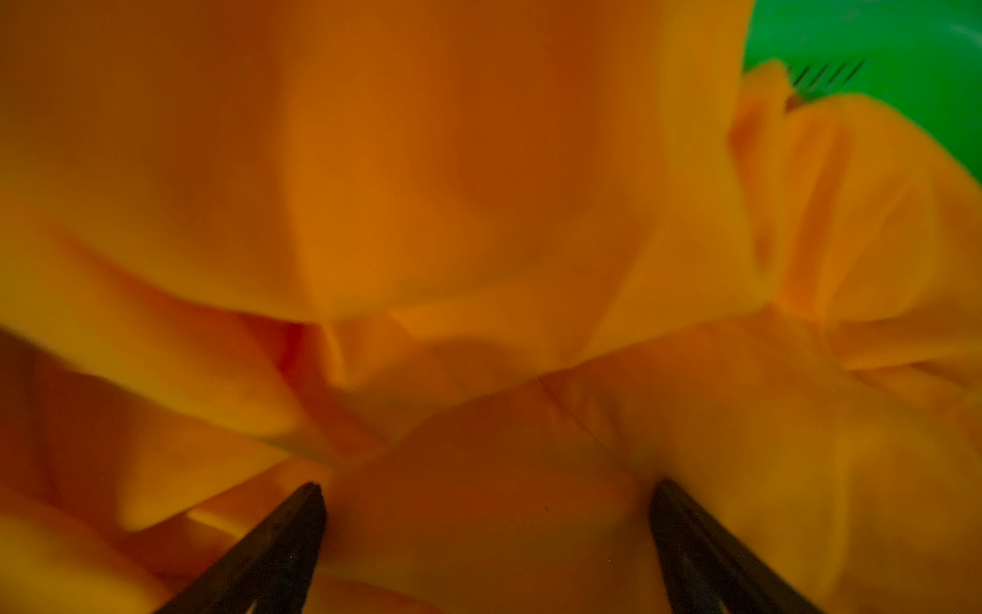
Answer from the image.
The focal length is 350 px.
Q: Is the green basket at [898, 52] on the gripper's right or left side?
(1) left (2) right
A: (2)
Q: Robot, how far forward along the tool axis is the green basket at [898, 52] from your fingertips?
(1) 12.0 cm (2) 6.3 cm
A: (2)
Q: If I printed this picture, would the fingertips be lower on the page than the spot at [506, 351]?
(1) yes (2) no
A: (1)
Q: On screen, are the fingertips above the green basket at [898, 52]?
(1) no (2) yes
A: (1)
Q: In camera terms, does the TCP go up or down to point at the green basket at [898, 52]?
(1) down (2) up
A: (2)
